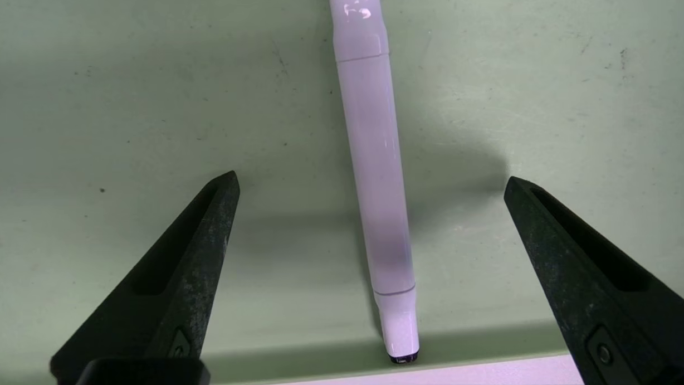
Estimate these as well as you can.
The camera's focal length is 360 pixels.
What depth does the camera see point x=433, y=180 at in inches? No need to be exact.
5 in

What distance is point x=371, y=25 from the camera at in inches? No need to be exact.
4 in

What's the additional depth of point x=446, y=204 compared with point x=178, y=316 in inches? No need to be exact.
2 in

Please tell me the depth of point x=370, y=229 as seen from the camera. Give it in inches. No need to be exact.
5 in

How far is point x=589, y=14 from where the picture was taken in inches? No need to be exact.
4 in

